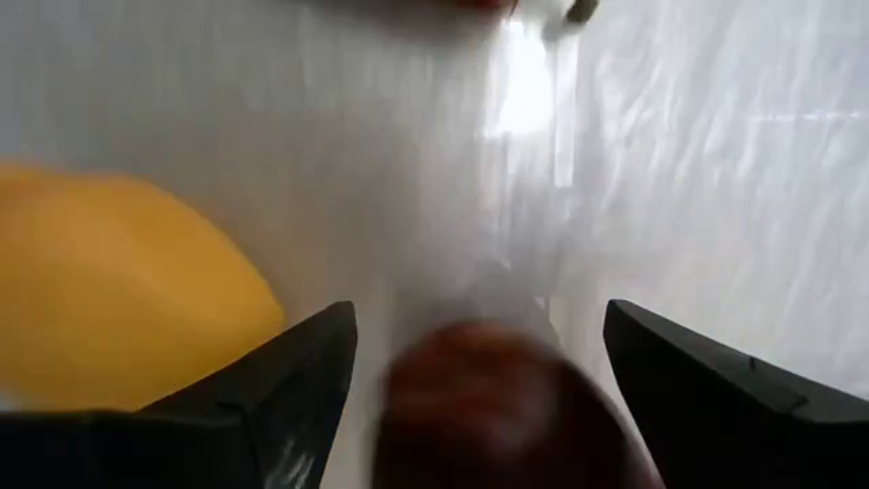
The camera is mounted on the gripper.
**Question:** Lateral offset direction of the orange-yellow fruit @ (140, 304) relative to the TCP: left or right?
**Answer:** left

